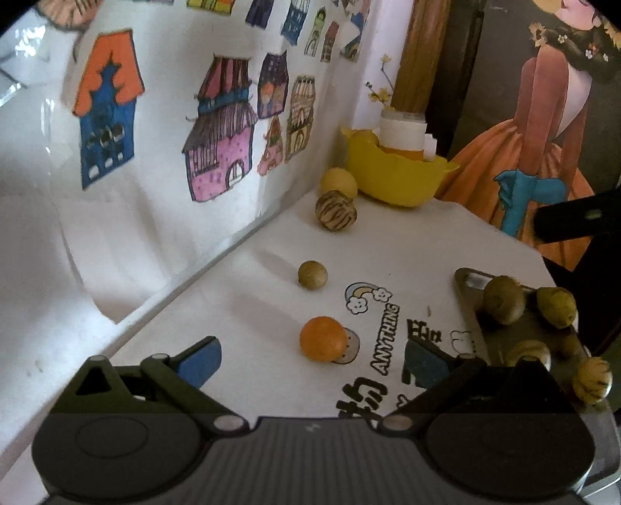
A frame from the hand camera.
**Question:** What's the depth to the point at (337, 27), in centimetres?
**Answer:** 27.3cm

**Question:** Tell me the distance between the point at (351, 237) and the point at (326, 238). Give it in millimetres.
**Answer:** 36mm

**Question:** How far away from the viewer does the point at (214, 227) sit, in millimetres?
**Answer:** 223mm

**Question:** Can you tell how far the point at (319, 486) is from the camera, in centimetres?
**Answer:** 4.0cm

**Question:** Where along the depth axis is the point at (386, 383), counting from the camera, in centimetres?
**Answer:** 19.6cm

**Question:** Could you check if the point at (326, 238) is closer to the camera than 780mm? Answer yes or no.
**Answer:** yes

